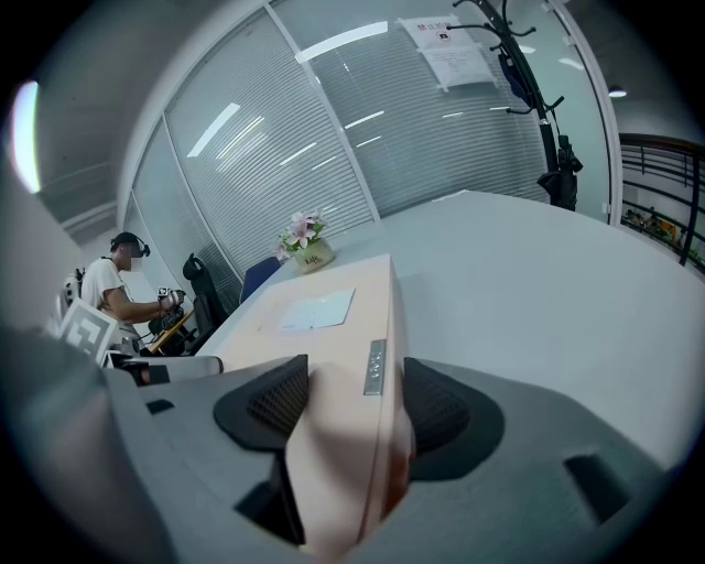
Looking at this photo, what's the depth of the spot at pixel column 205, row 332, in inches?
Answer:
33.4in
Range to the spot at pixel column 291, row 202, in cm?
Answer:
80.0cm
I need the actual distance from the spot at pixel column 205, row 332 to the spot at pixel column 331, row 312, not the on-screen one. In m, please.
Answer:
1.261m
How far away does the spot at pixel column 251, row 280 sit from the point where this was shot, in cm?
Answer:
85.1cm
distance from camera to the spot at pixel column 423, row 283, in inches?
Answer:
9.2in
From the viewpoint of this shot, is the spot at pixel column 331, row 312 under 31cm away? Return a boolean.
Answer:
true
